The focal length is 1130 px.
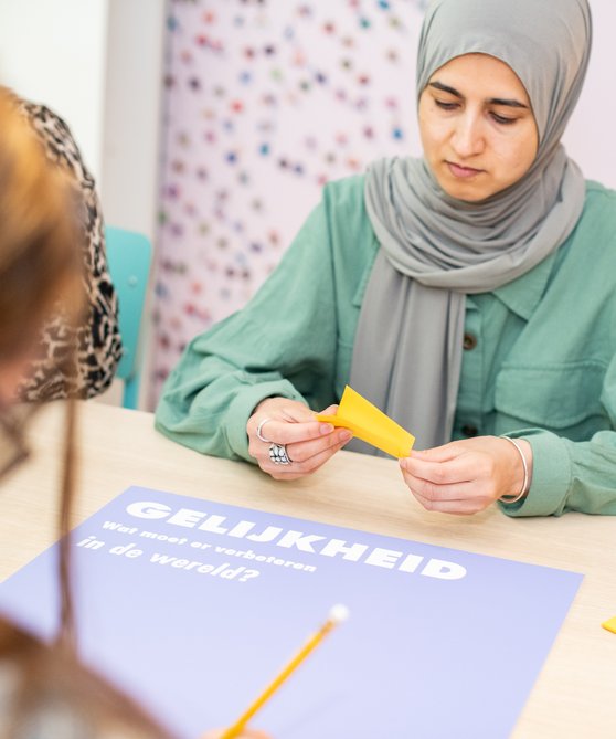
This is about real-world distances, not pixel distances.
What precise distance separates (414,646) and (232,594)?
21 cm

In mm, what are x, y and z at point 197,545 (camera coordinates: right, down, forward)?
(-134, 212, 1363)

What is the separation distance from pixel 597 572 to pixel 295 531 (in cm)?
38

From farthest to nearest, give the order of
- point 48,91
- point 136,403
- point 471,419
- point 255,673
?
point 48,91 > point 136,403 > point 471,419 > point 255,673

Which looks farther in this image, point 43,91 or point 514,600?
point 43,91

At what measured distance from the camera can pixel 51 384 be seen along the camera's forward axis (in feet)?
2.07

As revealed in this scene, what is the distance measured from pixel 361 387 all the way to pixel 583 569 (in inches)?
26.7

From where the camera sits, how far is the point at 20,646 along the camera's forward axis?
0.63m

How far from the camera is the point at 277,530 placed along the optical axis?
142 cm

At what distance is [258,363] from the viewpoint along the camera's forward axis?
1.81 metres

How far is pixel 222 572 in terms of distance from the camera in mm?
1294

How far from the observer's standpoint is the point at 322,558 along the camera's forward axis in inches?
53.2

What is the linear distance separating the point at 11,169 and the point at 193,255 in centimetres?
310

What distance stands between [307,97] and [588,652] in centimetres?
241

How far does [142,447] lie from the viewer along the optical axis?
168cm

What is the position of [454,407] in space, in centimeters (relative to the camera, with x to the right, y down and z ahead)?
(25, 6, 192)

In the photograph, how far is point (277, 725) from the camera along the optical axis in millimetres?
1016

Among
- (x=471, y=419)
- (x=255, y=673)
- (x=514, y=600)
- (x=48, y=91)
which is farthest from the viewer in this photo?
(x=48, y=91)

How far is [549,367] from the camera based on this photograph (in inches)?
71.9

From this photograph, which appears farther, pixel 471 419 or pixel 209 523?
pixel 471 419

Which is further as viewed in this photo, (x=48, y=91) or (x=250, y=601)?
(x=48, y=91)

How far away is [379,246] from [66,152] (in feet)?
2.05

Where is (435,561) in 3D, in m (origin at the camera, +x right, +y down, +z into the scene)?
(0.15, 0.23, 1.37)
